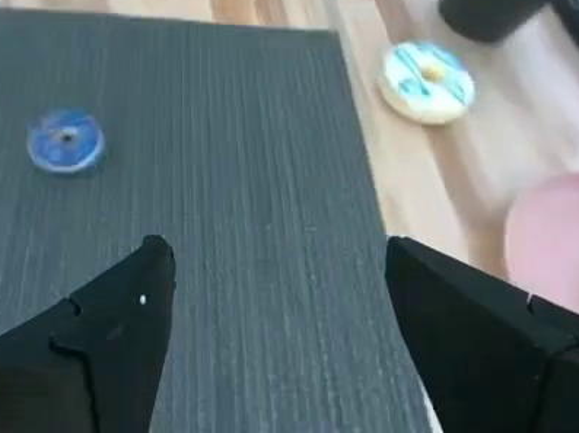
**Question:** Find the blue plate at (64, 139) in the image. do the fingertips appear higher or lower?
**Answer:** Lower.

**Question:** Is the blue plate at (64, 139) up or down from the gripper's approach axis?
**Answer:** Down.

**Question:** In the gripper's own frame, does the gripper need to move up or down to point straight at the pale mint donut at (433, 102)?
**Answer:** Down.

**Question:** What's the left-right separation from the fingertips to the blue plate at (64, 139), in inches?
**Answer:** 5.2 inches to the left.

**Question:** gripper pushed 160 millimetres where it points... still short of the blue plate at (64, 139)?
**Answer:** Yep.

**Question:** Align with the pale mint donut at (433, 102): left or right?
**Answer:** Right.

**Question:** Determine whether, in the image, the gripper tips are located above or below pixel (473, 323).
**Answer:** Above.

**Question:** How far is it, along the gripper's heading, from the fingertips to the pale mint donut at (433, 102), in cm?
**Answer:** 29.1 centimetres.

